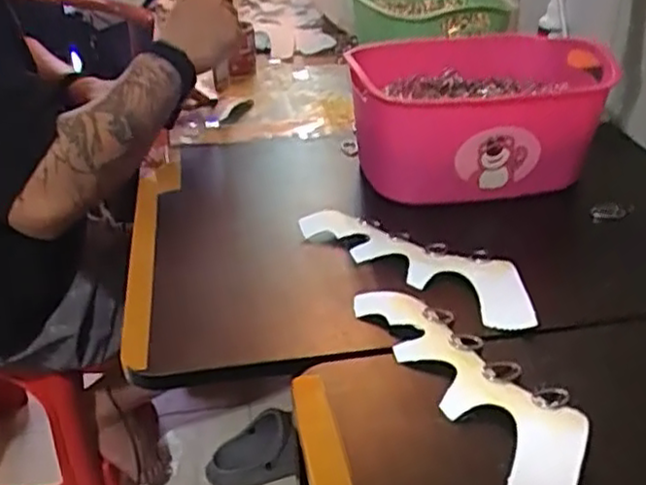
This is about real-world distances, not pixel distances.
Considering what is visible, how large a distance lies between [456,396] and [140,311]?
546 millimetres

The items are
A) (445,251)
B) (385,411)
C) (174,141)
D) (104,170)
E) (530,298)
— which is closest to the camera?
(385,411)

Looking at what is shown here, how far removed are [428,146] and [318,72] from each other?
433mm

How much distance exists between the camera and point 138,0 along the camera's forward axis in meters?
1.879

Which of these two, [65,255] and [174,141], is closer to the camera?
[174,141]

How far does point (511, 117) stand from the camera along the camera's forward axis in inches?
26.19

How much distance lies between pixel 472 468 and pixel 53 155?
47.7 centimetres

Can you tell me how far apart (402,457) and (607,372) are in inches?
6.54

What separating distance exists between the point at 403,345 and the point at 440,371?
0.036 meters

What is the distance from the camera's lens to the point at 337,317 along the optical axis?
1.894 feet

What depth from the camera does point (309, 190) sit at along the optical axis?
811 millimetres

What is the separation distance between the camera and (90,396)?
1199 mm

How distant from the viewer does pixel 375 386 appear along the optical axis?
0.512 m

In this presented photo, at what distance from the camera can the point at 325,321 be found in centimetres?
57.7

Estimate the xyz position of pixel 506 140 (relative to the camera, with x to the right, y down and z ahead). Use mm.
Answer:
(176, -98, 683)

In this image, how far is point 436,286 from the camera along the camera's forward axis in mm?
611

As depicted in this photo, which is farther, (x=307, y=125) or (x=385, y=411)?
(x=307, y=125)

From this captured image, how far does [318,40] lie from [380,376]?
2.655 feet

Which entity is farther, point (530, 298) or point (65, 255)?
point (65, 255)

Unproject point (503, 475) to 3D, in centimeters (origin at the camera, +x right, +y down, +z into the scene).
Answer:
(11.0, 14.2, 43.8)

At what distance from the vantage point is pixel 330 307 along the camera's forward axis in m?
0.584

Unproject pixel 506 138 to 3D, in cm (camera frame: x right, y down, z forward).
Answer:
(17.6, -9.9, 68.1)

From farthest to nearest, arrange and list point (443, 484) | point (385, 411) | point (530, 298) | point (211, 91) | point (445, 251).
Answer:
point (211, 91) > point (445, 251) > point (530, 298) > point (385, 411) > point (443, 484)
